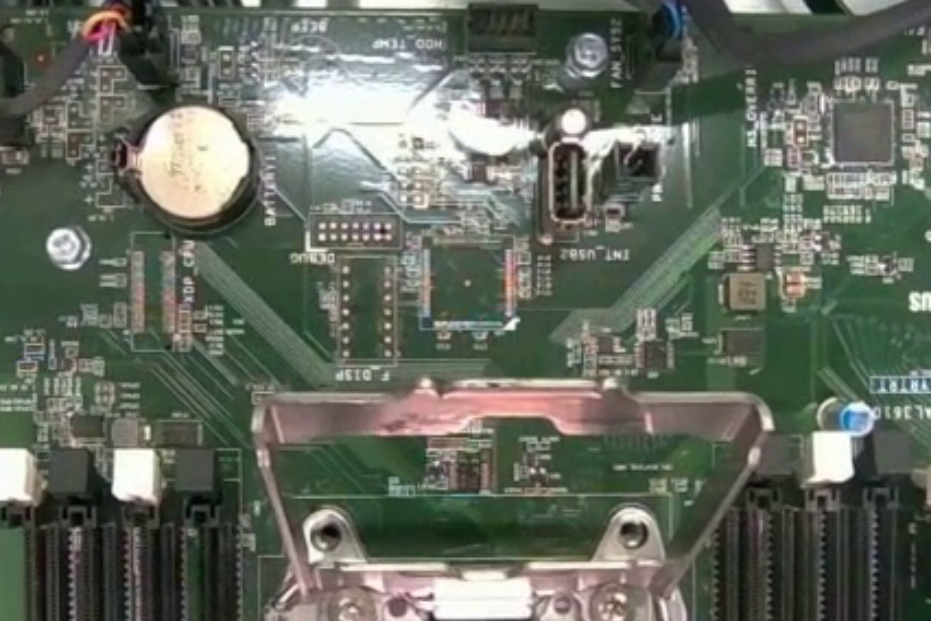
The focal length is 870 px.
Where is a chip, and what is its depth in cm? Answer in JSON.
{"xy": [866, 127], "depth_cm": 16.3}
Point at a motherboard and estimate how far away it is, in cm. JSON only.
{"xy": [859, 270], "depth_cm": 16.3}
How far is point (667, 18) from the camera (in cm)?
14.3
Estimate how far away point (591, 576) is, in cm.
16.1
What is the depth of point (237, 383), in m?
0.160
